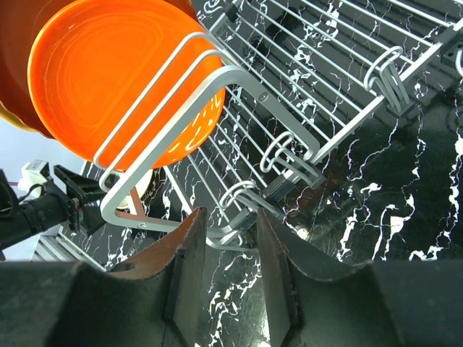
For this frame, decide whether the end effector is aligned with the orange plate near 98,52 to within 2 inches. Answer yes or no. No.
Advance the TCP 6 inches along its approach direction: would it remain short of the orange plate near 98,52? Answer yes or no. No.
